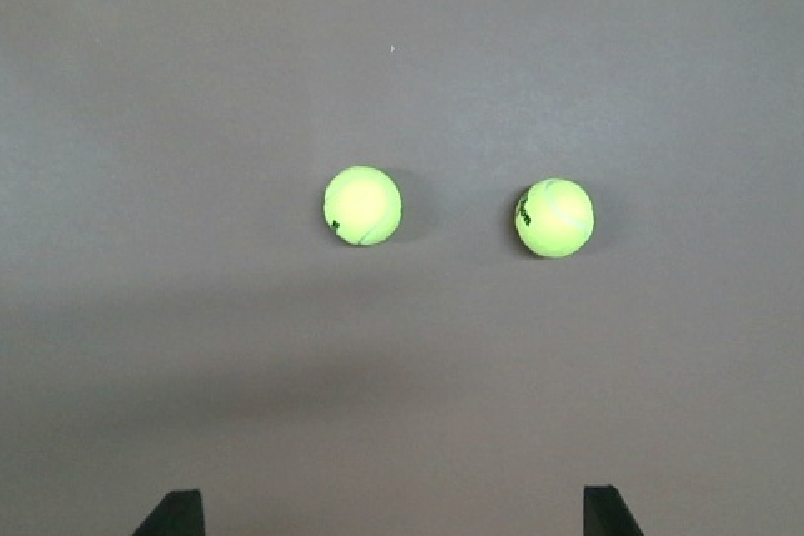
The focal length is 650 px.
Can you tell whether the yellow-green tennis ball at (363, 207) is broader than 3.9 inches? no
